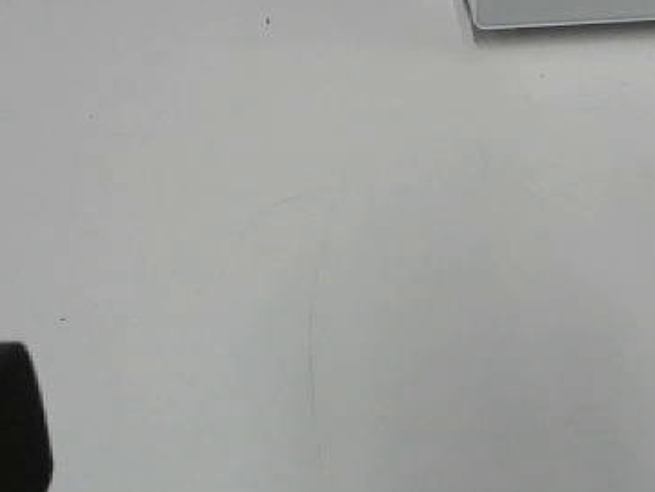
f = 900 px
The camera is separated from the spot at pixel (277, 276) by 0.44 meters.
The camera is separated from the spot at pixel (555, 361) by 0.40 meters.
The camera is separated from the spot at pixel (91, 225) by 0.47 meters.
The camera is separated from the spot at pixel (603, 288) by 0.42 meters.
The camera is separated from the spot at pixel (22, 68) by 0.54 meters.
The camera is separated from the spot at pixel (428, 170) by 0.47 meters.
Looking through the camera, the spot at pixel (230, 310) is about 0.43 meters away.
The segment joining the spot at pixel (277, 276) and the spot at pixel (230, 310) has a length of 0.03 meters.
